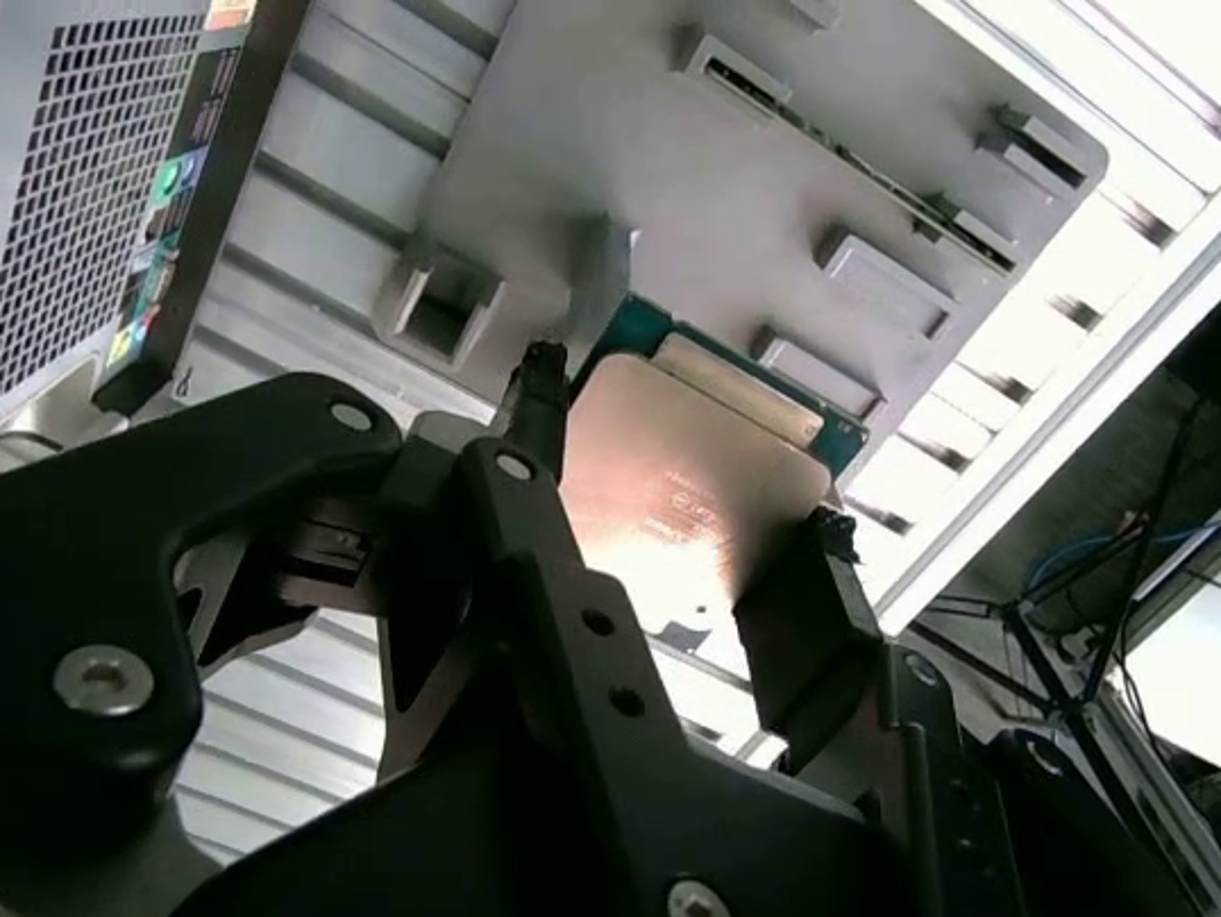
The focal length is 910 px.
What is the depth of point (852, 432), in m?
0.141
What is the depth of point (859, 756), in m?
0.105
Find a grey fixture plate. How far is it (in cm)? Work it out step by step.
Location: (591, 125)
Opposite edges: (444, 167), (1045, 242)
Span in the image = sqrt((1045 - 444)^2 + (242 - 167)^2) = 606 px
True span: about 23.4 cm
Distance from the camera = focal length * true span / span in the image = 910 * 23.4 / 606 = 35.1 cm
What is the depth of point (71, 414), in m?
0.326
